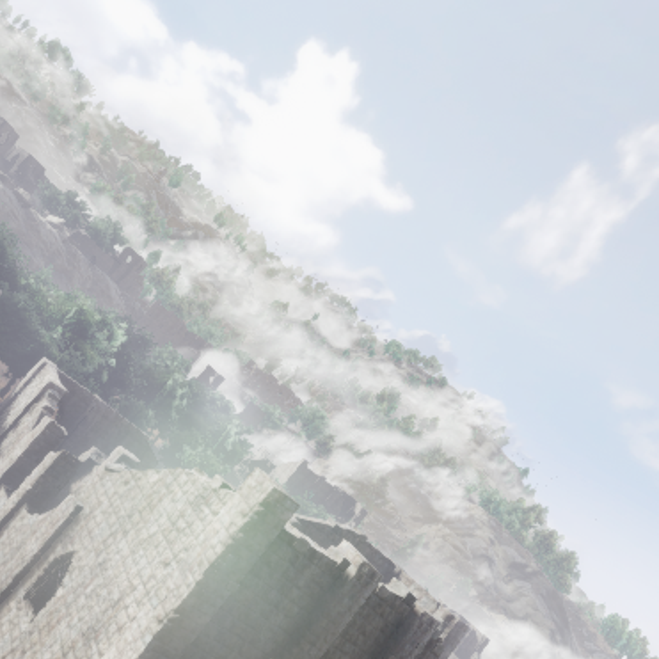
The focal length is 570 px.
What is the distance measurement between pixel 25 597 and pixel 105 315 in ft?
110

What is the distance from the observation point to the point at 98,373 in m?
52.9

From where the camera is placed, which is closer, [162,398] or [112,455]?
[112,455]

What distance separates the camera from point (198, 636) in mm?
17071

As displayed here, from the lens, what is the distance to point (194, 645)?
56.0ft

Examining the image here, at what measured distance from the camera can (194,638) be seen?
16.5 m

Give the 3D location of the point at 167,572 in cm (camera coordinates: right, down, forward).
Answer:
(-533, 793, 1759)

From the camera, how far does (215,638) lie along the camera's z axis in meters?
17.4

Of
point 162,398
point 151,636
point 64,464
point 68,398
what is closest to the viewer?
point 151,636

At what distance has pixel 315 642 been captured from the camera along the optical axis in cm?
1918

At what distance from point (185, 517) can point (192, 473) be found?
1830 millimetres

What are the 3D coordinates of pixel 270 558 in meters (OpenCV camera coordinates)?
(-2.00, 7.38, 17.88)

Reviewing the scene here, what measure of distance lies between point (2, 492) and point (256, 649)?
19.5 m

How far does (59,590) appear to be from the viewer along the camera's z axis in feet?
67.3

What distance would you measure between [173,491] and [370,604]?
27.1ft

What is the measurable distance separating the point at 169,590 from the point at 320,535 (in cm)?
1577

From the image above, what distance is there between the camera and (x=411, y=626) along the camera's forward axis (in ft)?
71.1

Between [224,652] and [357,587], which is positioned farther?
[357,587]

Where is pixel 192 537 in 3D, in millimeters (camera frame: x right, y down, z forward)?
(-4589, 6861, 17965)

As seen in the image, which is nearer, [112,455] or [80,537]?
[80,537]

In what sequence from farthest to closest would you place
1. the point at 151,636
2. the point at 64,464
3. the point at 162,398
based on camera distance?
the point at 162,398, the point at 64,464, the point at 151,636

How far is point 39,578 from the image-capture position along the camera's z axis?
72.0ft

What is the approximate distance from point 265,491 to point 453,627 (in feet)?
65.4
